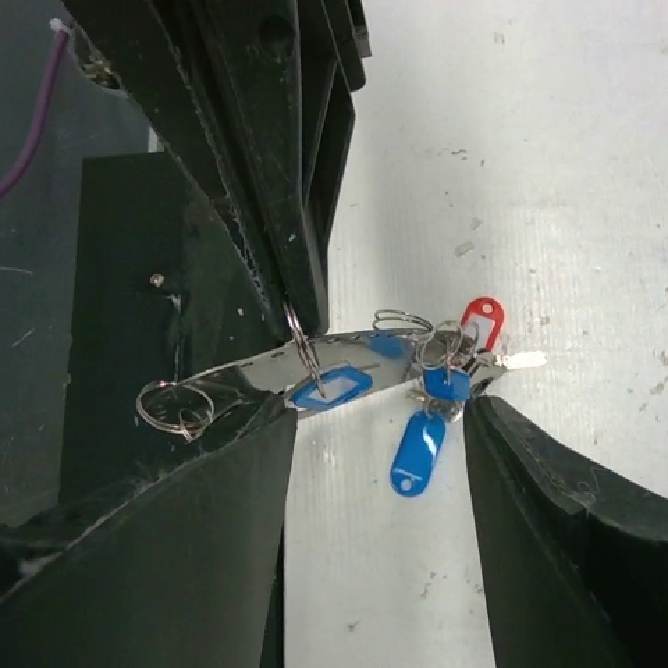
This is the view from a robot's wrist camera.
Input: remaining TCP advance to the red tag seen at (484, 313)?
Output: 0.151 m
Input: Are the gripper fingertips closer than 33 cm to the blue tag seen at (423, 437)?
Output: yes
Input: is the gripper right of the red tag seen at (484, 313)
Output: no
